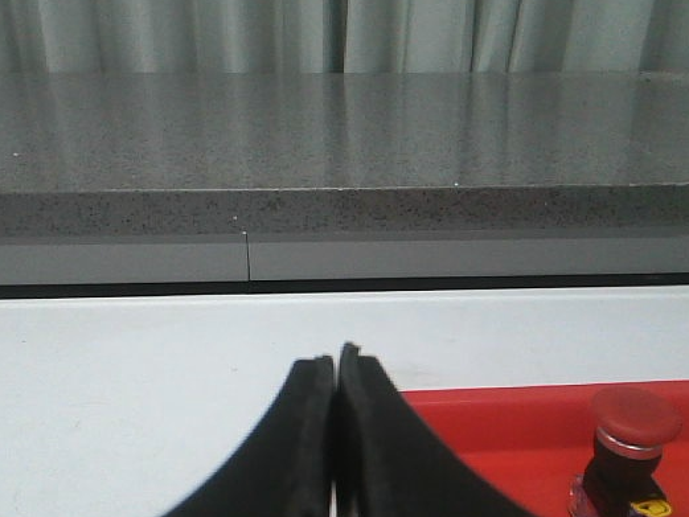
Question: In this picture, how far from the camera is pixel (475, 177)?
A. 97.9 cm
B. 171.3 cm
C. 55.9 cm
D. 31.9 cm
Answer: C

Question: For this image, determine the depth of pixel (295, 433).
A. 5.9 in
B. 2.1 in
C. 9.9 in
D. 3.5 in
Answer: D

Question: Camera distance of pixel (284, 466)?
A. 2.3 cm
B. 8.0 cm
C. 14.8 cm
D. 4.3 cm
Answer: B

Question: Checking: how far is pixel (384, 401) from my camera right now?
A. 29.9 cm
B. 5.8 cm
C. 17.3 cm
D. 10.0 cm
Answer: D

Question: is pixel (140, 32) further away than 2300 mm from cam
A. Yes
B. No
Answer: B

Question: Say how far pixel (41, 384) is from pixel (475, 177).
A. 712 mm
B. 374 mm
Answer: B

